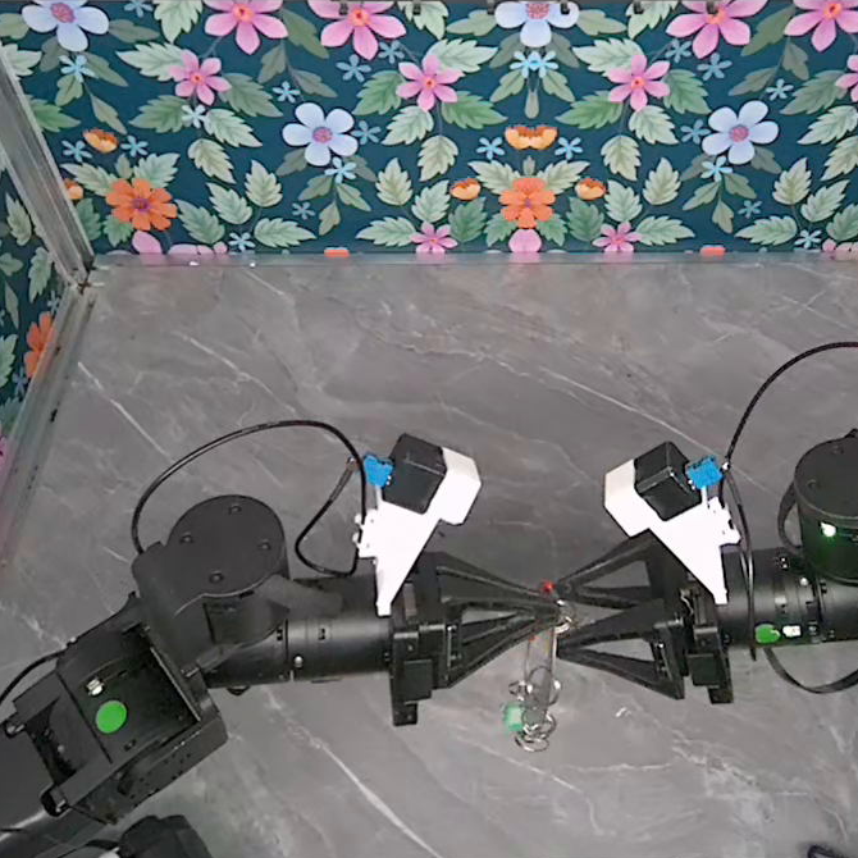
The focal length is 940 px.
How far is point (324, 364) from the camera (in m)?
1.12
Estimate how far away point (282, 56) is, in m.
1.04
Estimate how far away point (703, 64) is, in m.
1.05
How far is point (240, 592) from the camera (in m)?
0.45
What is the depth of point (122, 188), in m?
1.18
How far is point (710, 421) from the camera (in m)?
1.08
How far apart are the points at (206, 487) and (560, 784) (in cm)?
47.5
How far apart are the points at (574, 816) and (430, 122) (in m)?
0.75
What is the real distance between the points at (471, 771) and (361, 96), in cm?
72.5
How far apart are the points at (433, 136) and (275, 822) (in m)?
0.74
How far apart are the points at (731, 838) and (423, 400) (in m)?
0.54
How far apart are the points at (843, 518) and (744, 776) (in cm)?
47.2
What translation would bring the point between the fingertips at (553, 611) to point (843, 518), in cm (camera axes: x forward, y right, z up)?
-8.0, 14.0, 7.0
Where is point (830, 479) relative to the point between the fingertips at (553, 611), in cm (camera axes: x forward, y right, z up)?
-5.9, 14.1, 8.6
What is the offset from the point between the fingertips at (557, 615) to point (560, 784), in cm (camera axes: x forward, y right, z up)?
24.0, 2.3, -21.9
